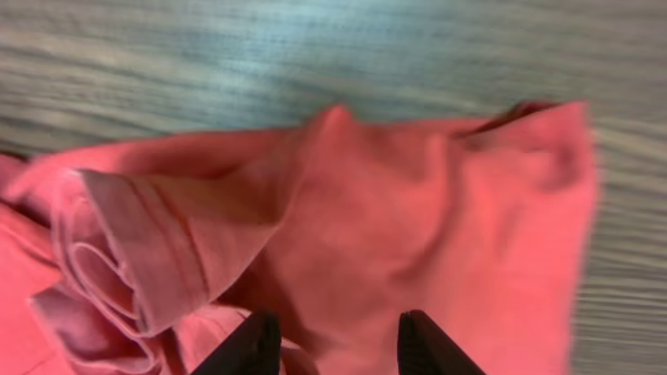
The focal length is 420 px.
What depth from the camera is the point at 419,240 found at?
0.191 m

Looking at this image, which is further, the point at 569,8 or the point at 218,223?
the point at 569,8

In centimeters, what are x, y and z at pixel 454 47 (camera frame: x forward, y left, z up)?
(18.4, -5.4, 6.2)

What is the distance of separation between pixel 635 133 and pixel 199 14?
0.681ft

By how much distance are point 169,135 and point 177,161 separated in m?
0.013

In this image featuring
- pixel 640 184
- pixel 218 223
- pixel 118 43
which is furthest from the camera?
pixel 640 184

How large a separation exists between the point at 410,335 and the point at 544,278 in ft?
0.469

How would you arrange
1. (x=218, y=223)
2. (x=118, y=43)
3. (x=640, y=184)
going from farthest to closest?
(x=640, y=184)
(x=118, y=43)
(x=218, y=223)

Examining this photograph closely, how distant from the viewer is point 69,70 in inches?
7.07

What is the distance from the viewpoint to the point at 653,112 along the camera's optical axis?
0.195 m

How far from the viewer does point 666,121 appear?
0.196 metres

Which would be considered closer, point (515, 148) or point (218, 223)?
point (218, 223)

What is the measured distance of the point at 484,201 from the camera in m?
0.187

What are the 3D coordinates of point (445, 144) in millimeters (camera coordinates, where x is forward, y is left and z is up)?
(186, -50, 19)

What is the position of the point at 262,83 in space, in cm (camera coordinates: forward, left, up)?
(18.5, 3.1, 4.6)

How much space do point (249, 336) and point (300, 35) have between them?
5.45 inches

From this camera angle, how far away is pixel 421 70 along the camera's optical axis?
0.186 metres

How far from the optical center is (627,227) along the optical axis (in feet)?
0.688

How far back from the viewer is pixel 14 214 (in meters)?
0.167

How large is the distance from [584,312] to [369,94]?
0.533 ft

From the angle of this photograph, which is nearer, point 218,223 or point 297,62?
point 218,223

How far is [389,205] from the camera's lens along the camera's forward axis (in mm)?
187

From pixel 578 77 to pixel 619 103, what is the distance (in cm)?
2.5
